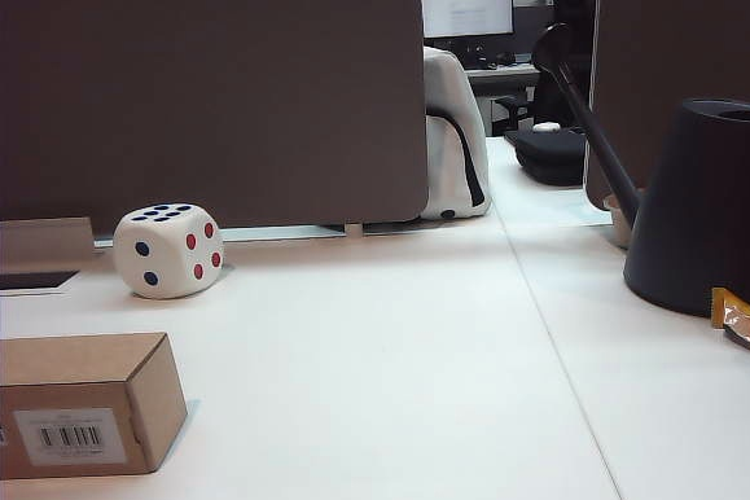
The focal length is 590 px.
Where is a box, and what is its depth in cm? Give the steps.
Position in the image: (92, 404)
Endpoints: (88, 335), (93, 474)
Size in pixels = √((93 - 88)² + (474 - 335)²) = 139 px
Actual size ≈ 9.0 cm
Depth = focal length · actual size / size in pixels = 590 · 9.0 / 139 = 38.2 cm
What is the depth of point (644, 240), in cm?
56.5
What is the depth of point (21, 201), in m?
0.758
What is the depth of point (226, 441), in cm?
39.7
